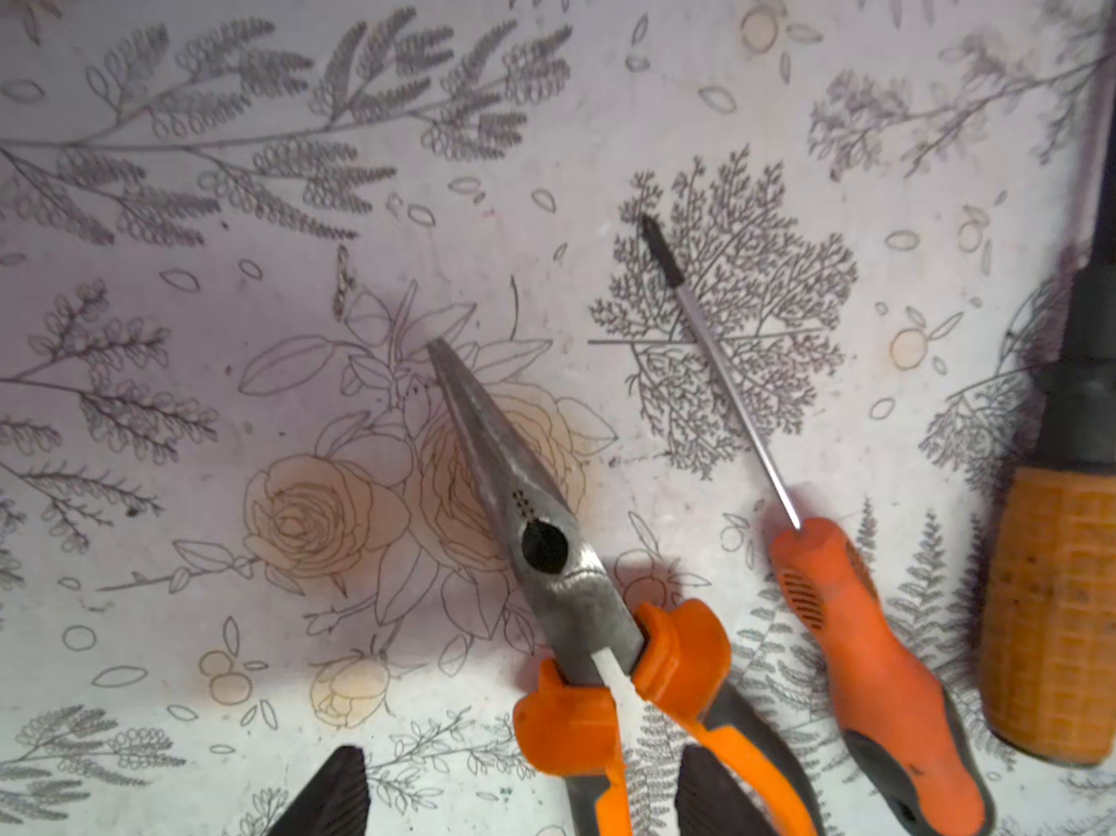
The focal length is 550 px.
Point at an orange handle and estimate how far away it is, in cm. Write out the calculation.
Location: (1061, 612)
Edges: (1047, 759), (1075, 472)
Span in the image = sqrt((1075 - 1047)^2 + (759 - 472)^2) = 288 px
Real span ≈ 6.2 cm
Depth = focal length * real span / span in the image = 550 * 6.2 / 288 = 11.8 cm
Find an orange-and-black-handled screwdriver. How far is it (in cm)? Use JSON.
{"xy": [891, 702], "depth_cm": 12.4}
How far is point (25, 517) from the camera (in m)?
0.11
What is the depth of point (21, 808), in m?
0.12
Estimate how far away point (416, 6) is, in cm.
10.2
